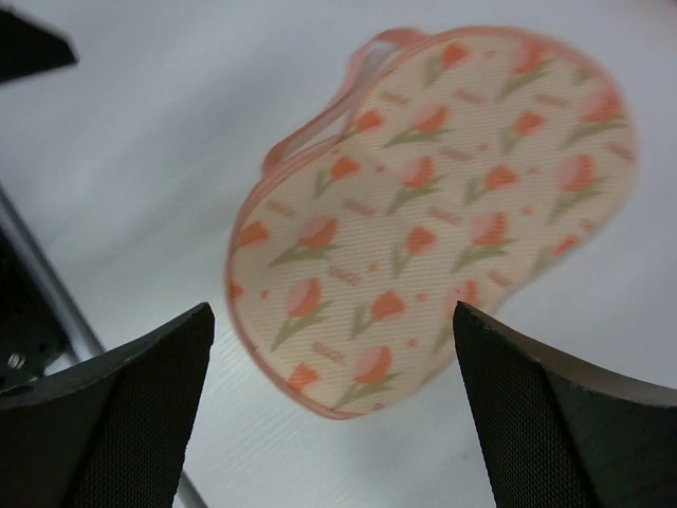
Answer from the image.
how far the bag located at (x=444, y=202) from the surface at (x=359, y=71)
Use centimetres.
Roughly 15.6 cm.
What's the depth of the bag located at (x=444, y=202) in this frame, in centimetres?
Roughly 28.1 cm.
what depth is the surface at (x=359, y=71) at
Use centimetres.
It's about 35.9 cm away.
